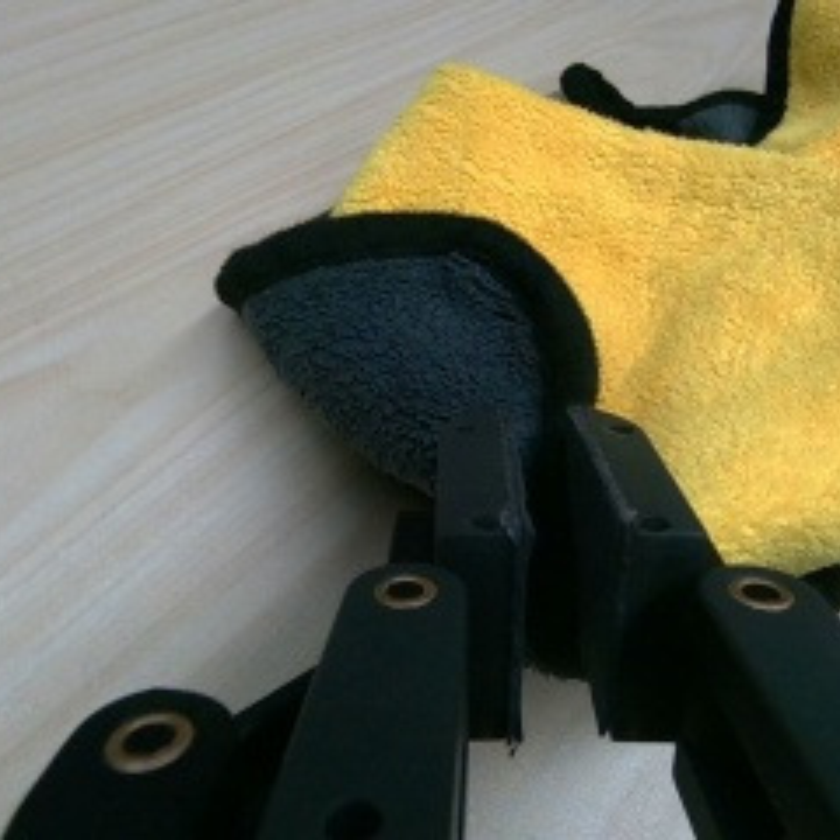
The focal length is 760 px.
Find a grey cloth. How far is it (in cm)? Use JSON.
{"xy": [400, 334], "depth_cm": 14.4}
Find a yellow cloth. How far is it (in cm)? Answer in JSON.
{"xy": [827, 274], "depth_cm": 16.6}
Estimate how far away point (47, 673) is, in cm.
13.7
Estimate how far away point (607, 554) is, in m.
0.082
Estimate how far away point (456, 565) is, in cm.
7.8
